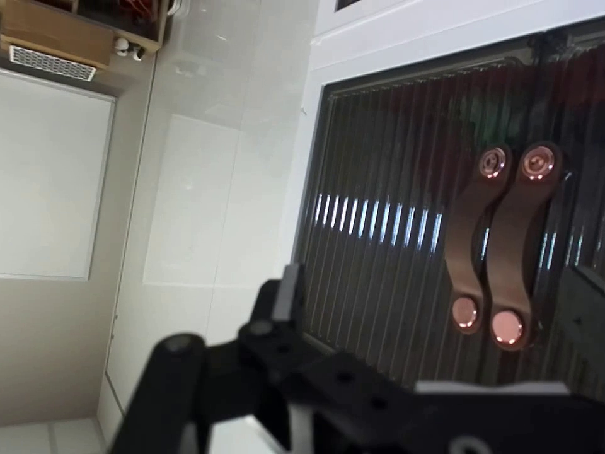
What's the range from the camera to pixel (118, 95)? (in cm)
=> Around 226.5 cm.
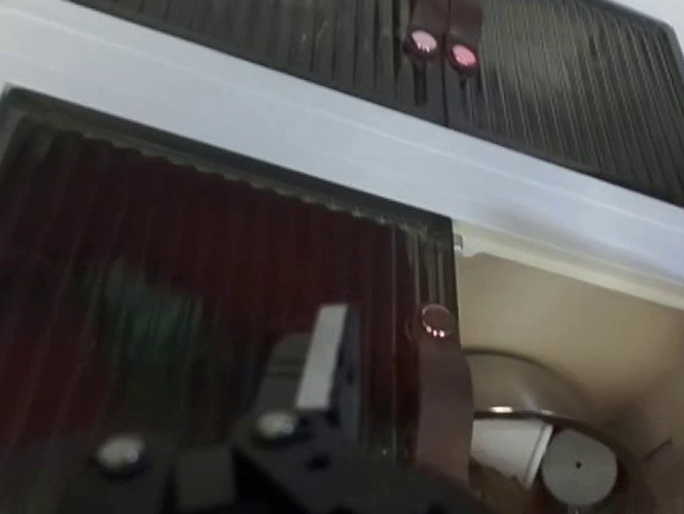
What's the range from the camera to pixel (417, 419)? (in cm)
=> Around 32.4 cm.
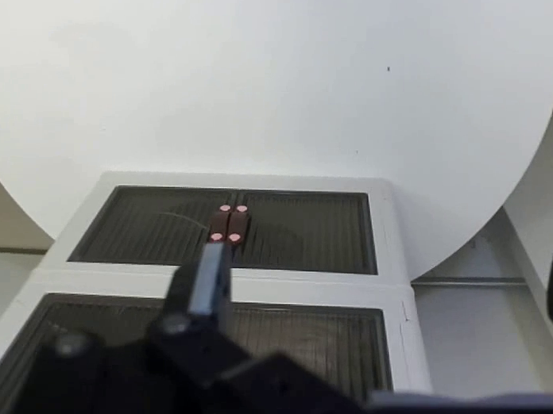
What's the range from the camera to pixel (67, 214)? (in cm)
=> Around 100.9 cm.
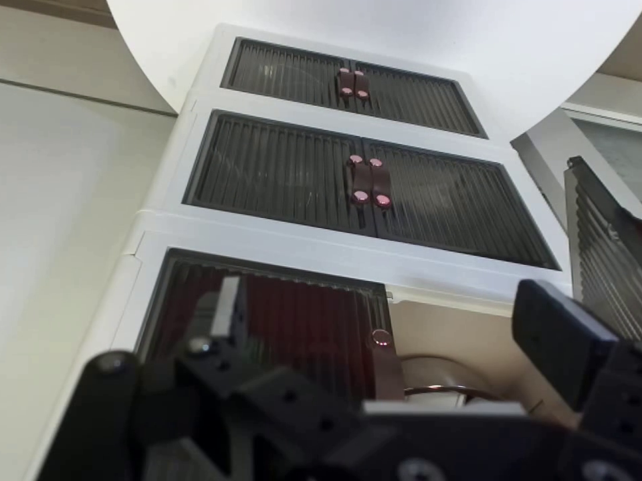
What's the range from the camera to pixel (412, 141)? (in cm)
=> Around 66.7 cm.
